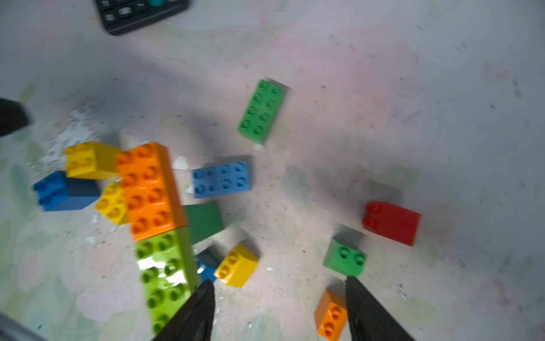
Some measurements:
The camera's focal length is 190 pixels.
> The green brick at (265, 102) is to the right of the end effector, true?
No.
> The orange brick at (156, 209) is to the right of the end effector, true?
No.
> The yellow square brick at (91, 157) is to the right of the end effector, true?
No.
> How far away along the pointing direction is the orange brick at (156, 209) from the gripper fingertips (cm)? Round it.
About 5 centimeters, forward only.
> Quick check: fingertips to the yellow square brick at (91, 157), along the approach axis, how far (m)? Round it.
Around 0.13 meters forward.
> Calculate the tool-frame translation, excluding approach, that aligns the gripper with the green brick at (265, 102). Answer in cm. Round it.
Move 1 centimeter left and 6 centimeters up.
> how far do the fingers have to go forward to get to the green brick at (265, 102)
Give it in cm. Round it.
17 centimeters more.
